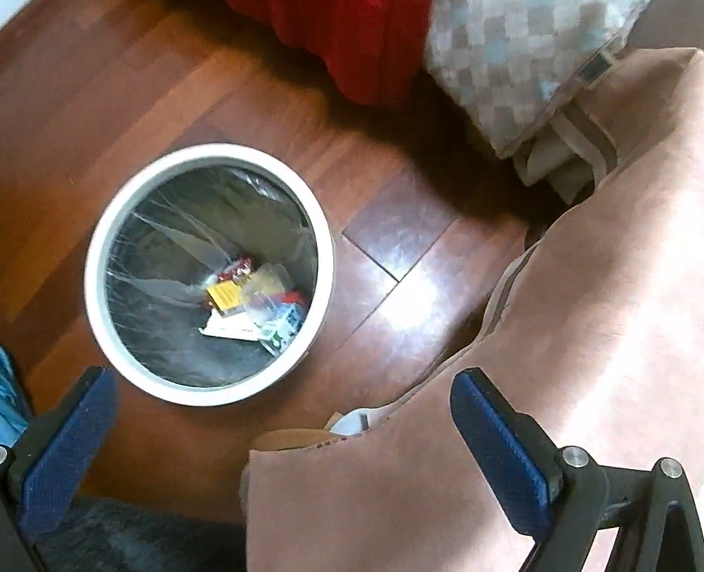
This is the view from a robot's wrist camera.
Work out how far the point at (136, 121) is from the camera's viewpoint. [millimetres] About 678 mm.
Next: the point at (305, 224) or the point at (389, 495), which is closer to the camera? The point at (389, 495), I think.
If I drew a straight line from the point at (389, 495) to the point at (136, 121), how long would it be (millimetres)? Looks like 798 mm.
